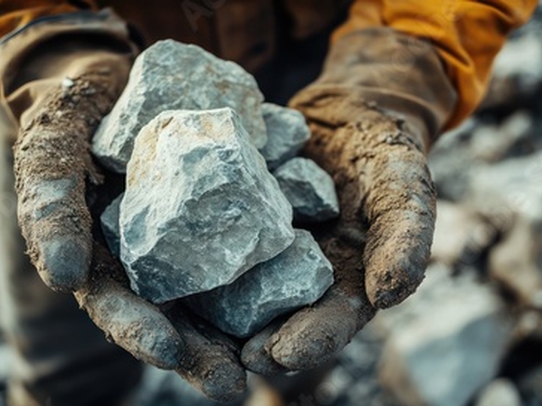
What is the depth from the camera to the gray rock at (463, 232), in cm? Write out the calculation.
Edges: (433, 232), (496, 232)
Physical span across the line of sight ≈ 23.5 cm
Span in pixels = 496 - 433 = 63 px
Focal length ≈ 750 px
Depth = focal length · physical span / span in pixels = 750 · 23.5 / 63 = 279.8 cm
